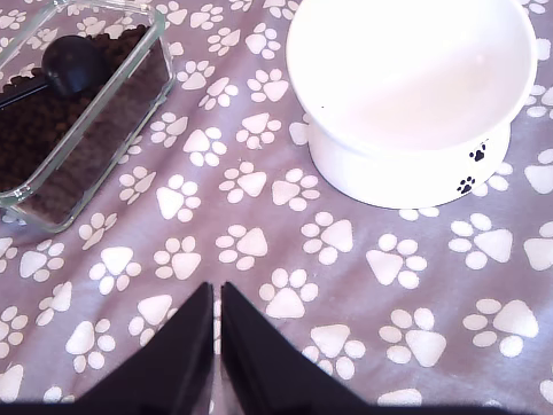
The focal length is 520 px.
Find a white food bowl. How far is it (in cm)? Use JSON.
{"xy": [413, 48], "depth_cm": 31.3}
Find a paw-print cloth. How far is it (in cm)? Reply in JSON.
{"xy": [428, 304], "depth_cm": 27.6}
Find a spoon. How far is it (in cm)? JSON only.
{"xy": [75, 67], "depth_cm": 38.4}
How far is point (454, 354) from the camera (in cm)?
25.9
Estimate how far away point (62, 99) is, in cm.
38.8
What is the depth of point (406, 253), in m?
0.29
